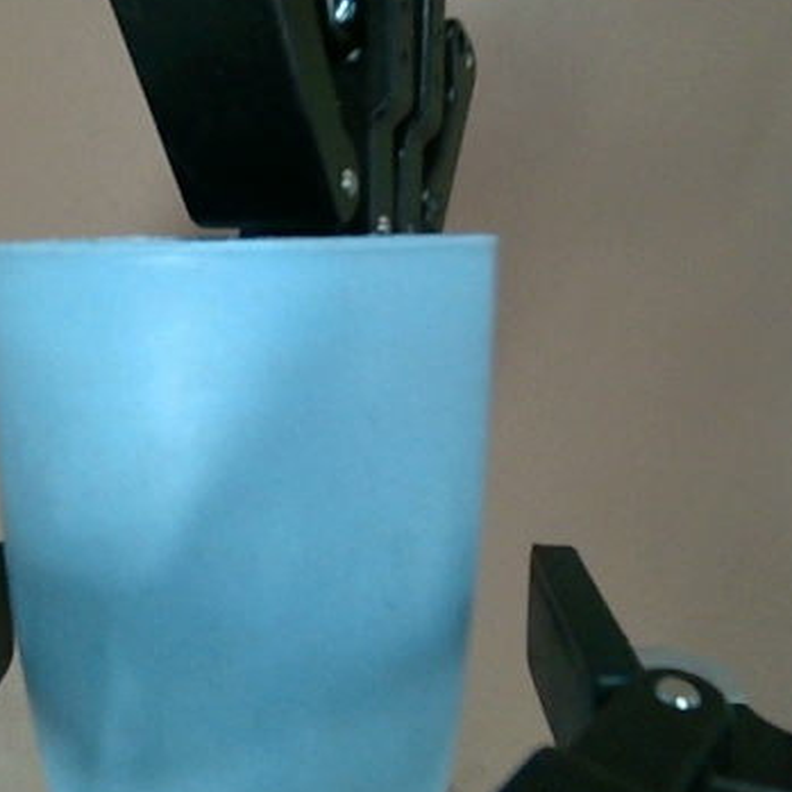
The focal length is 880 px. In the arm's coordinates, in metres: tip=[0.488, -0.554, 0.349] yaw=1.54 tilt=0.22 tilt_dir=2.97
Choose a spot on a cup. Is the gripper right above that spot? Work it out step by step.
Cup: pixel (239, 509)
Spot straight below the gripper: (269, 598)
Offset right in the picture ≈ -0.002 m
Offset up in the picture ≈ 0.023 m
Picture right, in the arm's axes = (cos(yaw), sin(yaw)) = (cos(1.54), sin(1.54)) = (0.031, 1.000)
Picture up, in the arm's axes = (-sin(yaw), cos(yaw)) = (-1.000, 0.031)
Move = offset right · picture right + offset up · picture up = -0.002 · (0.031, 1.000) + 0.023 · (-1.000, 0.031) = (-0.023, -0.001) m
New position = tip + move = (0.488, -0.554) + (-0.023, -0.001) = (0.465, -0.555) m
Distance to move = √((-0.023)² + (-0.001)²) = 0.023 m
Lined up (within 0.02 m)? 0.023 ≥ 0.02, so no
